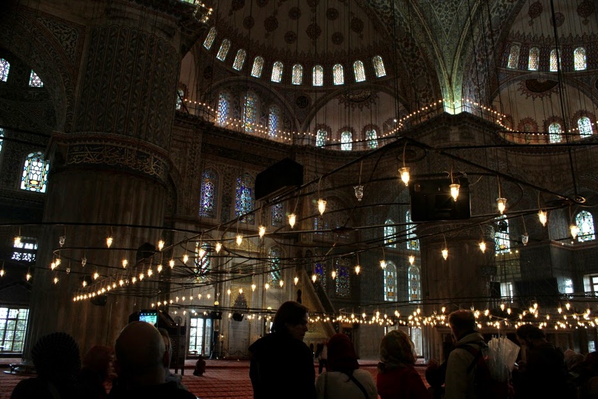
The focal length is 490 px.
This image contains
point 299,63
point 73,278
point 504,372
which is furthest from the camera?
point 299,63

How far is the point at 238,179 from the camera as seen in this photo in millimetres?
19516

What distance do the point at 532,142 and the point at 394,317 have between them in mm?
9198

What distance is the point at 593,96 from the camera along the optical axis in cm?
1888

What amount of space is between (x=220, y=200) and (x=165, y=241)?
3.03 meters

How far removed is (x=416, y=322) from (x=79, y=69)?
13.4 meters

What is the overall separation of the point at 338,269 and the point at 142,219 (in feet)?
37.7

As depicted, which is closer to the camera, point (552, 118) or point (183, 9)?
point (183, 9)

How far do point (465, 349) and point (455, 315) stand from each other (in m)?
0.23

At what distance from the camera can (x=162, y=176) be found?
11492 mm

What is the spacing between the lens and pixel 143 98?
11266 mm

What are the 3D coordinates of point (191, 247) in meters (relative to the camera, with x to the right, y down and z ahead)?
(-3.83, 1.72, 17.52)

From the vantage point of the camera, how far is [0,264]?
15141 mm

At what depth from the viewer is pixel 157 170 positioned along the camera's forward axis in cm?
1131

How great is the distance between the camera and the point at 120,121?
10.9m

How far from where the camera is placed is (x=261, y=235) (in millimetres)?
6758

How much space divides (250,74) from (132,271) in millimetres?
11879

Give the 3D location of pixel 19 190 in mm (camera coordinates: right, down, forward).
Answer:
(-8957, -298, 15789)

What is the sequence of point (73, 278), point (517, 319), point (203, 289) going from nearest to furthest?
point (73, 278), point (517, 319), point (203, 289)

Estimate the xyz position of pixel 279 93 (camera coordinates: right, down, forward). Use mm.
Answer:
(-857, -4548, 21250)

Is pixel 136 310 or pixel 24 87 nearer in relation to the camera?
pixel 136 310

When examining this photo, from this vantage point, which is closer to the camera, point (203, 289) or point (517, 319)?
point (517, 319)

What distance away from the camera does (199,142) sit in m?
18.1
